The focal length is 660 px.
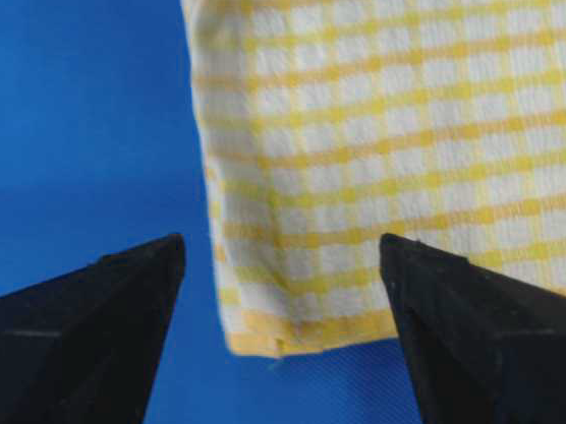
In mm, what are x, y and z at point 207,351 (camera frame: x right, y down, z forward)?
(-24, 45, 211)

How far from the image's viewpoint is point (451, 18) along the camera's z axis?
0.700ft

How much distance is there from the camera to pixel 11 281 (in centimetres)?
22.8

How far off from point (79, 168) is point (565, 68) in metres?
0.163

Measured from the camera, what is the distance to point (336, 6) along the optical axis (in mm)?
220

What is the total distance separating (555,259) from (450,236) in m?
0.031

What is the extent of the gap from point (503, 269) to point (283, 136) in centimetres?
8.0

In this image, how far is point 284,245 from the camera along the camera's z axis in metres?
0.206

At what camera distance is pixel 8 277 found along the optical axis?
229 mm

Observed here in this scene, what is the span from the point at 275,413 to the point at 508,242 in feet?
0.288

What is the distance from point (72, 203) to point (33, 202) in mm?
15

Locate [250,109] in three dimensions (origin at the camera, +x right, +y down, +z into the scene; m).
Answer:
(-0.010, -0.034, 0.217)

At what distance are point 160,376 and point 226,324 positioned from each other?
0.102 feet

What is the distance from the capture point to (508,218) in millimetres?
198

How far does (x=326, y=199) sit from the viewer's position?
0.209 meters

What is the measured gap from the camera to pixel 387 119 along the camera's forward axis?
21.0 centimetres

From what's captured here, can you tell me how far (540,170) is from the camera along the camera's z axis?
0.654 ft

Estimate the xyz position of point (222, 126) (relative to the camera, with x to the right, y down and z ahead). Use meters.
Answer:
(-0.019, -0.027, 0.213)
